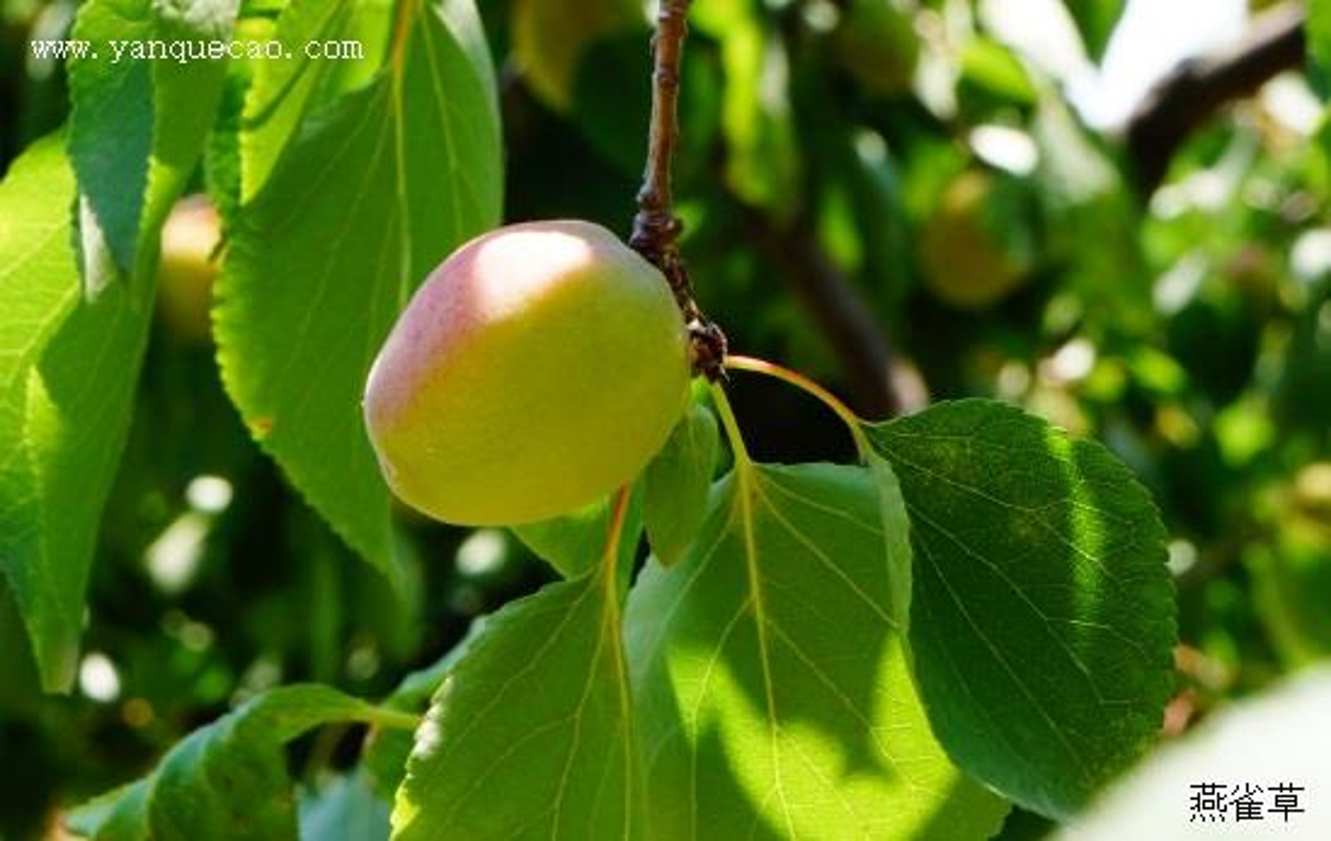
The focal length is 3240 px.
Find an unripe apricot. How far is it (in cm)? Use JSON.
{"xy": [527, 376], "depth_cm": 39.7}
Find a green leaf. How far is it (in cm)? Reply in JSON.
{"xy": [1031, 599], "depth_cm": 42.0}
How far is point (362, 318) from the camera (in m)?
0.494
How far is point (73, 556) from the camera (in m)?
0.476
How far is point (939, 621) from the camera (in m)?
0.423
